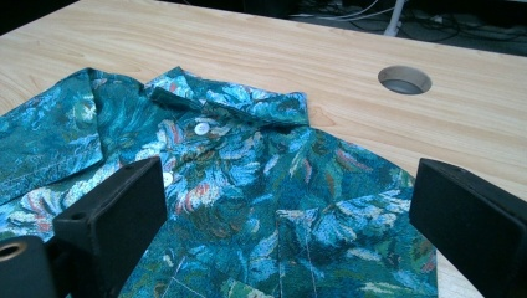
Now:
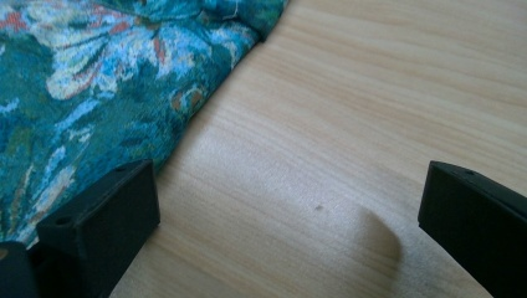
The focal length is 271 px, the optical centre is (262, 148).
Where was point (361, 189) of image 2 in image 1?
out of view
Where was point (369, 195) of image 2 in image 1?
out of view
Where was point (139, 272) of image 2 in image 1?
out of view
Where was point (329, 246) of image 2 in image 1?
out of view
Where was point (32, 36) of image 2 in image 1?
out of view
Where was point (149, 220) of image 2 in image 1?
on the gripper
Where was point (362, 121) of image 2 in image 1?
out of view
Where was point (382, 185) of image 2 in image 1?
out of view
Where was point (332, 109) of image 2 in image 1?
out of view
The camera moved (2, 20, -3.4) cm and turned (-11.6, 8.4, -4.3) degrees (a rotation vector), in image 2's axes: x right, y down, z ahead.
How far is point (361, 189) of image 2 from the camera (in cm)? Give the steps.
Same point in image 1: out of view, so can't triangulate
Depth ≈ 10.9 cm
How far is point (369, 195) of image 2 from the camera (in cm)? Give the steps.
Same point in image 1: out of view, so can't triangulate
Depth ≈ 10.8 cm
